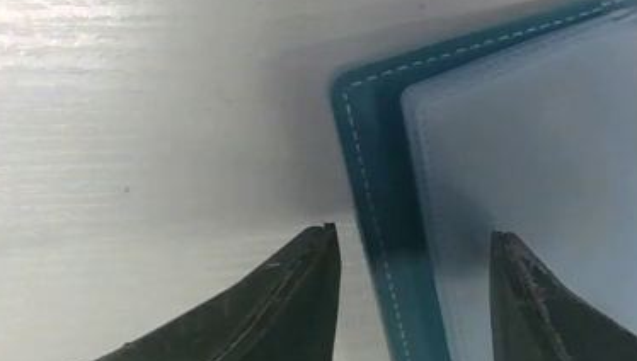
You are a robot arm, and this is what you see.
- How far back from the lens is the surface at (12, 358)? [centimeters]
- 18.3 centimeters
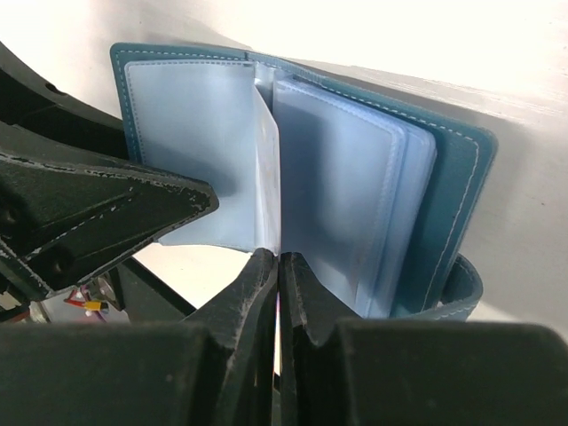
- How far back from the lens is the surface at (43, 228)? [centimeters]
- 15.6 centimeters
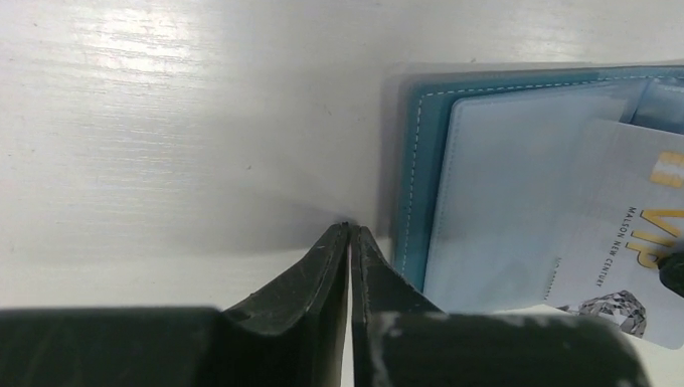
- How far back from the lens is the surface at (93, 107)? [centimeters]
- 11.5 centimeters
